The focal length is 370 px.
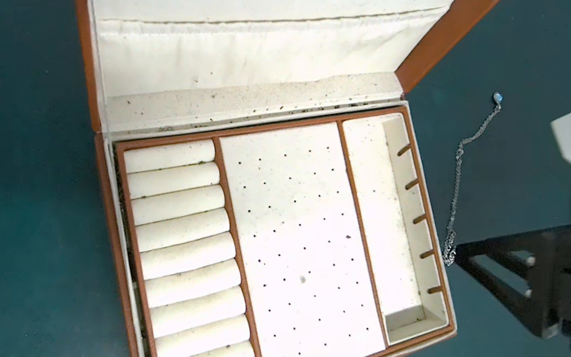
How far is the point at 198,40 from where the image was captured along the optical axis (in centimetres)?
19.3

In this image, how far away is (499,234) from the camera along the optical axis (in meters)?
0.416

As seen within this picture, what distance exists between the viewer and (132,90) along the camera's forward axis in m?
0.204

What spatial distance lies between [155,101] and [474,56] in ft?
1.188

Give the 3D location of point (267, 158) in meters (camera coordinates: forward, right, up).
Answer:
(0.242, -0.013, 0.012)

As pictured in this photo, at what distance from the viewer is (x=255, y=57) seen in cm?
22.3

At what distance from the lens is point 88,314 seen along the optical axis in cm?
22.8

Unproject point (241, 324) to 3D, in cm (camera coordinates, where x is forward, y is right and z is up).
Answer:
(21.5, -2.7, -8.2)

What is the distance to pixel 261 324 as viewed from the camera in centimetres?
22.0

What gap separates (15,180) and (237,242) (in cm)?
15.4

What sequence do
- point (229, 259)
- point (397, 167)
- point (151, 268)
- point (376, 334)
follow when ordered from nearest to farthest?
point (151, 268), point (229, 259), point (376, 334), point (397, 167)

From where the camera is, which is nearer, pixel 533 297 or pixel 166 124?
pixel 166 124

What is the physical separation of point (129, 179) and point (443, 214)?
0.302m

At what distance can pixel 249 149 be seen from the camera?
237 mm

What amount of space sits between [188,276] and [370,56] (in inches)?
7.26

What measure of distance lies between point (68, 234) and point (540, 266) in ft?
1.031

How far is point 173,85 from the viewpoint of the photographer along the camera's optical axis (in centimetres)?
21.4

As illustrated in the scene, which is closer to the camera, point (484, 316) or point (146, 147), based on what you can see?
point (146, 147)

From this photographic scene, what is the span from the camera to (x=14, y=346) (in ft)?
0.669

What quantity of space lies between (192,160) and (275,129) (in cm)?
5.9

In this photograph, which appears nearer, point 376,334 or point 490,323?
point 376,334

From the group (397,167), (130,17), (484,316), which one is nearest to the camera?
(130,17)

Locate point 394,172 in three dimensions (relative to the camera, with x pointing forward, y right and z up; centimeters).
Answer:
(30.6, 8.0, 0.3)
